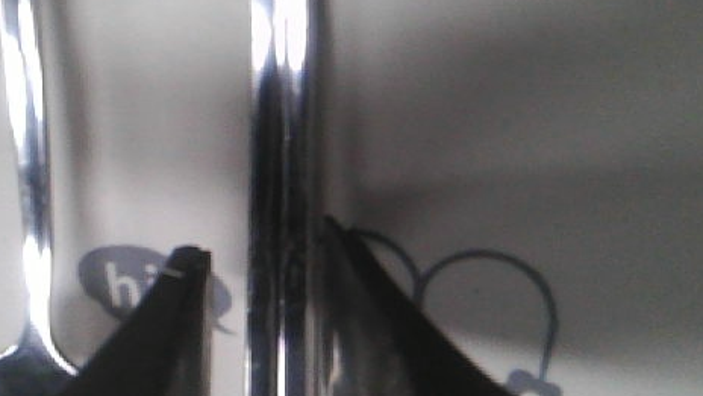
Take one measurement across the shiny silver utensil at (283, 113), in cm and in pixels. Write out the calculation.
Actual size ≈ 1.0 cm
Opposite edges: (252, 113), (313, 114)
Size in pixels = √((313 − 252)² + (114 − 113)²) = 61 px
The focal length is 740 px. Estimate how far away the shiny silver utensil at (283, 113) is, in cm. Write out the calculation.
Distance from the camera = focal length × actual size / size in pixels = 740 × 1.0 / 61 = 12.1 cm
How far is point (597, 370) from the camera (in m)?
0.126
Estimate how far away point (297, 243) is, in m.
0.132
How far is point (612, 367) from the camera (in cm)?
12.5
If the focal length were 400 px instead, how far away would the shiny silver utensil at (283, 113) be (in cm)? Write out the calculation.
Distance from the camera = focal length × actual size / size in pixels = 400 × 1.0 / 61 = 6.6 cm
